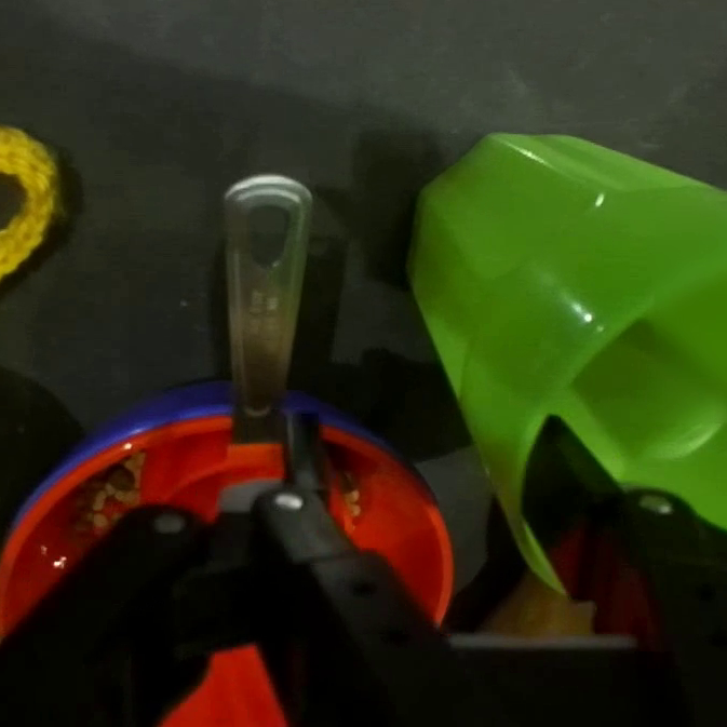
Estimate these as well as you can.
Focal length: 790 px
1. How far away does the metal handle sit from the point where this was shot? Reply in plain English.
The depth is 18.2cm.
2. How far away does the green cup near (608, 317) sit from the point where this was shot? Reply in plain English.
The depth is 13.0cm.
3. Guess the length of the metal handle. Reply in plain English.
I'd put the metal handle at 6.0cm.
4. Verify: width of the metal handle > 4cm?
no
